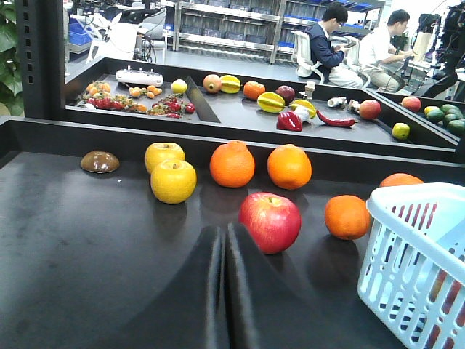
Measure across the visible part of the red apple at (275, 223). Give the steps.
Actual size ≈ 9.5 cm
Opposite edges: (253, 193), (290, 244)
Size in the image = √((290 − 253)² + (244 − 193)²) = 63 px
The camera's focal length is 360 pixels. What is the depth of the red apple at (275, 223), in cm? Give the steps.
Depth = focal length × actual size / size in the image = 360 × 9.5 / 63 = 54.3 cm
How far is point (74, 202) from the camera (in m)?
0.605
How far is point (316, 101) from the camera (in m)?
1.575
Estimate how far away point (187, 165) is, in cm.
65.3
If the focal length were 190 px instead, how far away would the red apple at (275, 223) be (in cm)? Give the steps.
Depth = focal length × actual size / size in the image = 190 × 9.5 / 63 = 28.7 cm
